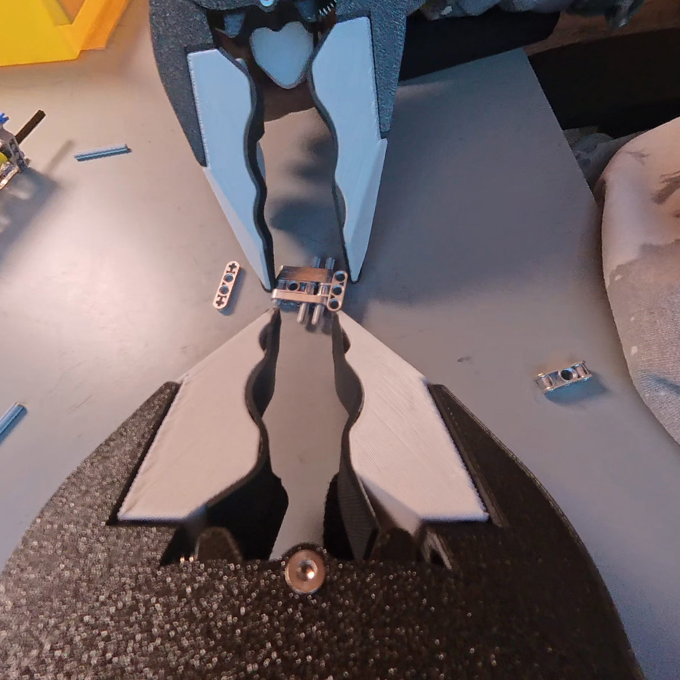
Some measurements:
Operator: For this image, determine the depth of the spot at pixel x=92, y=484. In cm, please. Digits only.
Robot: 6.3
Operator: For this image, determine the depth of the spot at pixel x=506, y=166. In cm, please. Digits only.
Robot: 22.6
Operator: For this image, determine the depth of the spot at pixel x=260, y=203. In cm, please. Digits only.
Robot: 16.4
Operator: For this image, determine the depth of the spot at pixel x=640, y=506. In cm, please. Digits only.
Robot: 14.4
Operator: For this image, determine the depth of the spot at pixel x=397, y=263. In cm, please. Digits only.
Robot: 19.8
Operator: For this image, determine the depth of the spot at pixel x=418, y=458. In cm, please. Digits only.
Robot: 7.6
